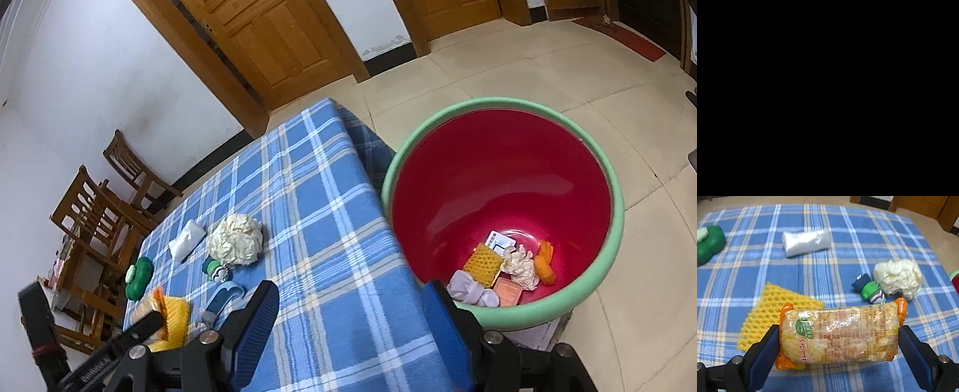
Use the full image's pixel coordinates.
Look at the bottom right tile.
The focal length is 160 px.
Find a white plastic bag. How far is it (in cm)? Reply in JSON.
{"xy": [806, 243], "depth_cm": 22.7}
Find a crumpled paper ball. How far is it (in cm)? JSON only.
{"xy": [898, 278], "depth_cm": 19.2}
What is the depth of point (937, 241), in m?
1.510
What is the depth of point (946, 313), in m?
0.219
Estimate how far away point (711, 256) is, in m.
0.204
